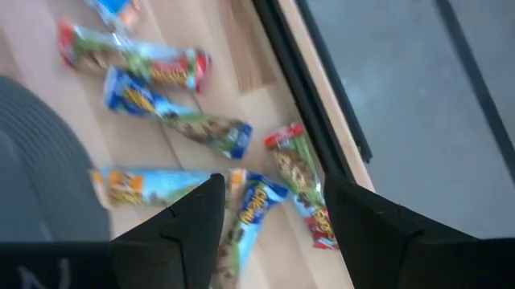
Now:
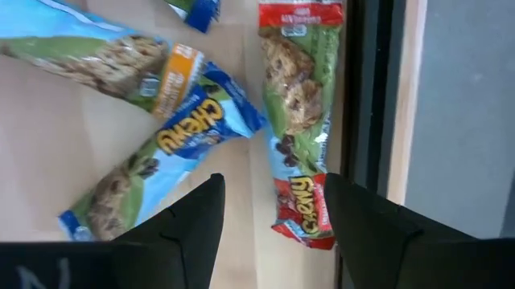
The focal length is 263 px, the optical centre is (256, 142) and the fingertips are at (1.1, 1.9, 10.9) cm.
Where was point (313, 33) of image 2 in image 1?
[292, 140]
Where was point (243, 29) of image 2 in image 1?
[258, 151]
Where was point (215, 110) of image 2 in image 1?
[262, 193]
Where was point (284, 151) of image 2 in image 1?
[302, 201]
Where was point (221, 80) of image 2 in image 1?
[259, 178]
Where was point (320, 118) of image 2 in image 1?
[313, 177]
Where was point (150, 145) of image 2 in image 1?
[237, 222]
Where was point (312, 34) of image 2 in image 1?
[292, 141]
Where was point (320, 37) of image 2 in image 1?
[296, 141]
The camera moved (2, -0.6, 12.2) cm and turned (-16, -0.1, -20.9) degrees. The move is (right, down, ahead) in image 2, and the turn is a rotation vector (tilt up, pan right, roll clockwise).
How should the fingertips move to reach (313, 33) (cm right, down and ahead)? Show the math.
In image 1: (292, 140)
Lens distortion: small
Corrected for the turn = (292, 140) rotated by (16, 0.1, 20.9) degrees = (306, 80)
Parallax in y = 80 - 33 = 47 px
Pixels from centre = 80 - 142 = -62 px
Depth = (focal length * move down - pixels from centre * move ahead) / parallax = (263 * (-0.6) - (-62) * 12.2) / 47 = (-157.8 - (-756.4)) / 47 = 598.6 / 47 = 12.7 cm
Right of the camera = (x - centre x) * depth / focal length = (313 - 256) * 12.7 / 263 = 2.8 cm
Down from the camera = (y - centre y) * depth / focal length = (33 - 142) * 12.7 / 263 = -5.3 cm
From the fingertips = (right, down, depth) - fingertips = (2.8, -5.3, 12.7) - (1.1, 1.9, 10.9) = (1.7, -7.2, 1.8) cm
Would closing now pinch that exact spot? no
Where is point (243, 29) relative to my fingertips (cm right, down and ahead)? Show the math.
In image 1: (258, 151)
Lens distortion: small
Corrected for the turn = (258, 151) rotated by (16, 0.1, 20.9) degrees = (269, 78)
Parallax in y = 78 - 29 = 49 px
Pixels from centre = 78 - 142 = -64 px
Depth = (focal length * move down - pixels from centre * move ahead) / parallax = (263 * (-0.6) - (-64) * 12.2) / 49 = (-157.8 - (-780.8)) / 49 = 623 / 49 = 12.7 cm
Right of the camera = (x - centre x) * depth / focal length = (243 - 256) * 12.7 / 263 = -0.6 cm
Down from the camera = (y - centre y) * depth / focal length = (29 - 142) * 12.7 / 263 = -5.5 cm
From the fingertips = (right, down, depth) - fingertips = (-0.6, -5.5, 12.7) - (1.1, 1.9, 10.9) = (-1.7, -7.4, 1.8) cm
Would closing now pinch that exact spot? no
